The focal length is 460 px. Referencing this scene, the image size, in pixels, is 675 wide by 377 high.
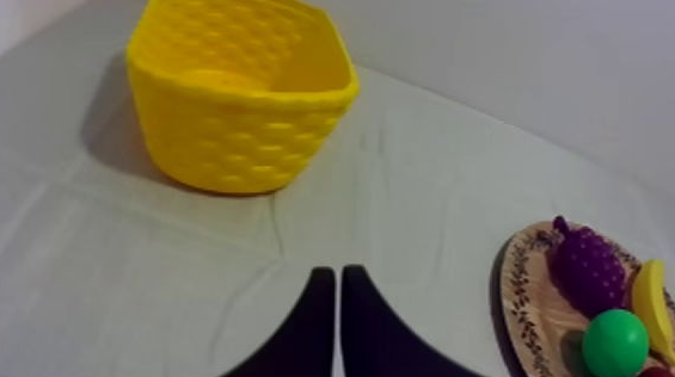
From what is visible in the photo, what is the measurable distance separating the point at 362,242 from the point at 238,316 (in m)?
0.146

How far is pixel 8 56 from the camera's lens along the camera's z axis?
47.6cm

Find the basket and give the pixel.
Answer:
(238, 88)

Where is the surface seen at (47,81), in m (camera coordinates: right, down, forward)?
(-0.353, -0.133, 0.472)

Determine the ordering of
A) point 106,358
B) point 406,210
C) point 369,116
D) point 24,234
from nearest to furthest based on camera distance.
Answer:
point 106,358 < point 24,234 < point 406,210 < point 369,116

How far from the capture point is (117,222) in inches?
14.07

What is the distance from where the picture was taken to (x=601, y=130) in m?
0.736

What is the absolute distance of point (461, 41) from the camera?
2.272ft

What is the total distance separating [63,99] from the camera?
45.6 centimetres

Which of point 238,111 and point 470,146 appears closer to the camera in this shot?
point 238,111

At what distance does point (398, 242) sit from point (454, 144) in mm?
252

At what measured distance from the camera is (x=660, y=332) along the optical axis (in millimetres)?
417

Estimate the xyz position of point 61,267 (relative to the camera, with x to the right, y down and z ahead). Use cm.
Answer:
(-21.0, 6.0, 30.3)

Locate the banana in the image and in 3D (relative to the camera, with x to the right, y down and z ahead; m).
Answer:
(651, 310), at (0.370, 0.141, 0.437)

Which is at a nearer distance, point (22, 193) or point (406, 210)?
point (22, 193)

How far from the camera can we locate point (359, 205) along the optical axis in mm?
468

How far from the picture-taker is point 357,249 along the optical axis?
0.418m

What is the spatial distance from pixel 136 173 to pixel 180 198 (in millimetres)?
54

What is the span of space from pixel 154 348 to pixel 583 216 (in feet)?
1.879
